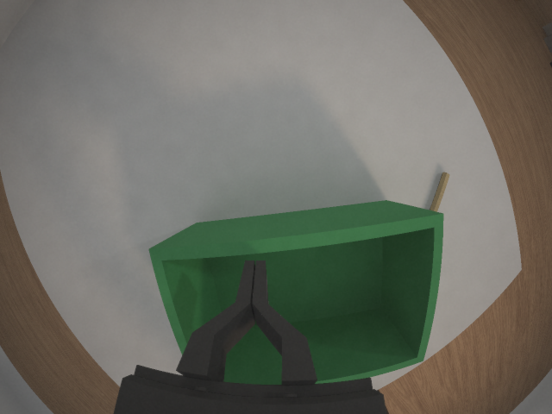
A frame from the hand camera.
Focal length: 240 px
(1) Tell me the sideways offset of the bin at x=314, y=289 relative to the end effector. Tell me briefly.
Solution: Approximately 1.8 inches to the right.
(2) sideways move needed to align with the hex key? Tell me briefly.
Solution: Maybe 6.7 inches to the right.
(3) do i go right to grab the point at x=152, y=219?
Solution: no
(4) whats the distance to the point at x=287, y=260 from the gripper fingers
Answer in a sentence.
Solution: It's 3.3 inches.
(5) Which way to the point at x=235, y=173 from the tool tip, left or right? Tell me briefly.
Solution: My answer: left.
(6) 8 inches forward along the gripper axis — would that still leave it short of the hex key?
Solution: no
